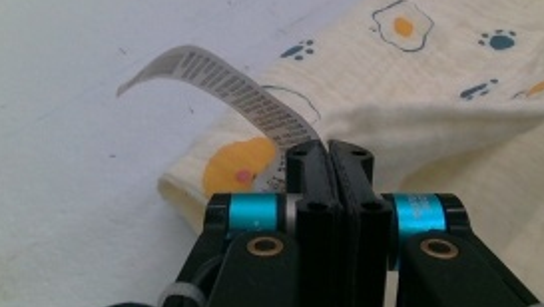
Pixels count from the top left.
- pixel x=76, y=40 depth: 22.6 cm
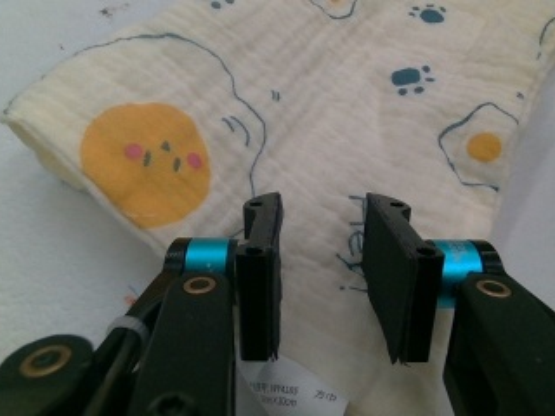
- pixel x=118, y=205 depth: 10.7 cm
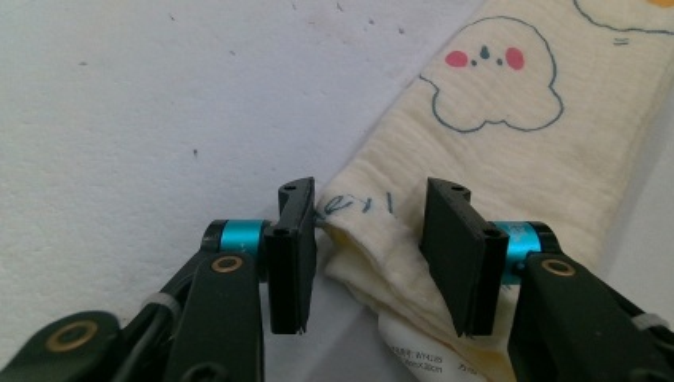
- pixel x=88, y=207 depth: 10.8 cm
